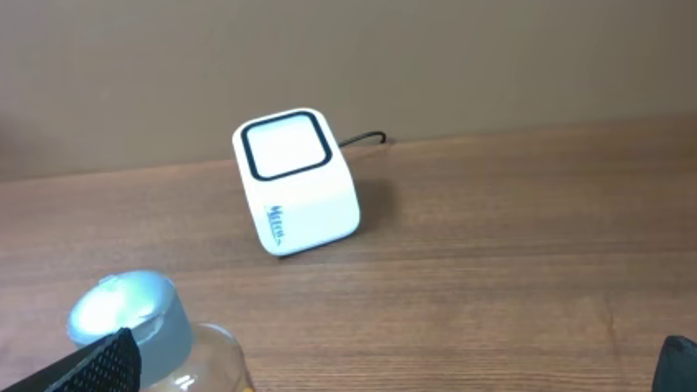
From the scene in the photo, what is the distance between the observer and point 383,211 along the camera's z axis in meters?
0.501

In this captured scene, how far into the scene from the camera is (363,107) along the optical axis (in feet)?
2.026

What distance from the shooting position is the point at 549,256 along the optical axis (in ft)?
1.296

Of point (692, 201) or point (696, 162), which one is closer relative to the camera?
point (692, 201)

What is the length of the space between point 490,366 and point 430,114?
34.6cm

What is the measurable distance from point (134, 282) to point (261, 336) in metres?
0.226

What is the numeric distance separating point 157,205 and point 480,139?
0.366 meters

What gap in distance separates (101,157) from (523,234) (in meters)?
0.557

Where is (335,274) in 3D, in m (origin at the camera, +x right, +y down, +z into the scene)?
(-0.009, 0.062, 0.433)

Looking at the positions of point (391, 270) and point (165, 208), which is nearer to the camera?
point (391, 270)

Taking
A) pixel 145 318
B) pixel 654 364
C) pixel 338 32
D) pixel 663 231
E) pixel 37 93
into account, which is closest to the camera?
pixel 145 318

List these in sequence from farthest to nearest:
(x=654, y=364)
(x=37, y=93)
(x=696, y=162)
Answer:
1. (x=37, y=93)
2. (x=696, y=162)
3. (x=654, y=364)

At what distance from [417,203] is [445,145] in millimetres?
126

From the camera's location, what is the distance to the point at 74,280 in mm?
505

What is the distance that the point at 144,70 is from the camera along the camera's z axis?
0.647 meters

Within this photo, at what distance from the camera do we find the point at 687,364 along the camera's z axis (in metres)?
0.082

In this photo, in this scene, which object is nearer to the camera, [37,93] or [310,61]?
[310,61]

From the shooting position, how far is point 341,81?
1.987 ft

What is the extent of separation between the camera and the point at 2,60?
0.677 metres

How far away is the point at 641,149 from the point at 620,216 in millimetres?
128

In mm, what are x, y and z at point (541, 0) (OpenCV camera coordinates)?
(196, -198, 516)

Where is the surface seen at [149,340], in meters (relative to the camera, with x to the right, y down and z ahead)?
(-0.058, 0.042, 0.166)

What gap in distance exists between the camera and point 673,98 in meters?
0.540
